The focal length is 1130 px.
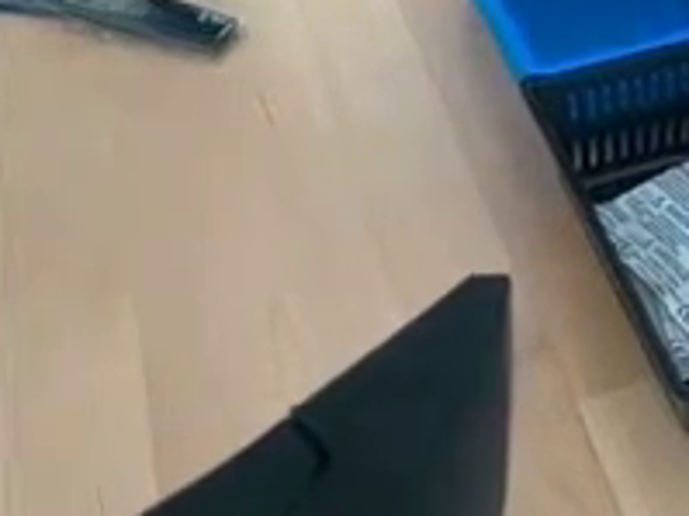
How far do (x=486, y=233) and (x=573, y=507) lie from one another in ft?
0.40

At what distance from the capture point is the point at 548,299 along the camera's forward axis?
423mm

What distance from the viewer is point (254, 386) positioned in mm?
419

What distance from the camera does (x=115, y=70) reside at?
546 millimetres

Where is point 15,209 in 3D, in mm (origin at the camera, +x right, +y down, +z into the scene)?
(-130, -21, 495)

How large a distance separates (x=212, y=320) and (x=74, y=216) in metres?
0.09

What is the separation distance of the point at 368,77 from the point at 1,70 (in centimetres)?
17.2

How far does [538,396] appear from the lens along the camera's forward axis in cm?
39.7

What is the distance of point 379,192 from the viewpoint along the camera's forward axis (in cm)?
47.2

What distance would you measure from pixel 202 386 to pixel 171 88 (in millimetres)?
167

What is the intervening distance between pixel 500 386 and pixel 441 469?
19 millimetres

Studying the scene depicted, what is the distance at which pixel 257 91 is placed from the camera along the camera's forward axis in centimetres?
52.4

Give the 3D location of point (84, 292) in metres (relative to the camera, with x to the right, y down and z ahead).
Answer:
(-0.095, 0.012, 0.460)

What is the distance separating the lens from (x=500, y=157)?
0.47 metres

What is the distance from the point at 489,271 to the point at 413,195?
5.2cm

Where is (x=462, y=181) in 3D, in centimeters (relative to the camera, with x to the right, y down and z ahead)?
(5.0, -3.2, 46.8)

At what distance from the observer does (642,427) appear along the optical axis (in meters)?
0.38

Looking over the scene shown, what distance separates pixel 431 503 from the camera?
0.07 m
